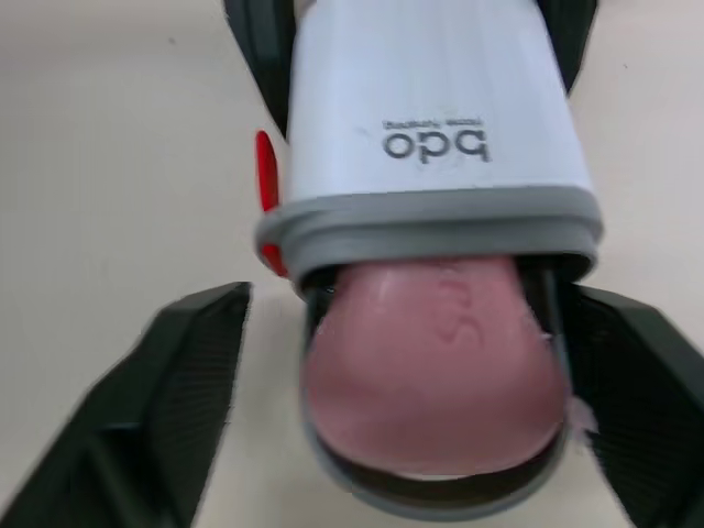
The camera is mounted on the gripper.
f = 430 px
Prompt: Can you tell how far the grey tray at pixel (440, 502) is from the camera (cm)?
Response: approx. 7.8 cm

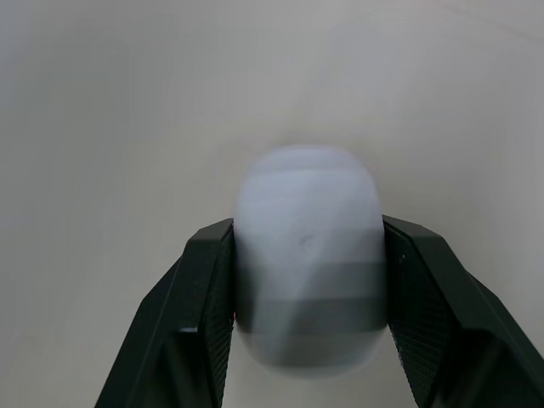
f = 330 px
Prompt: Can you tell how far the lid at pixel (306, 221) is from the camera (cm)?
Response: approx. 7.6 cm

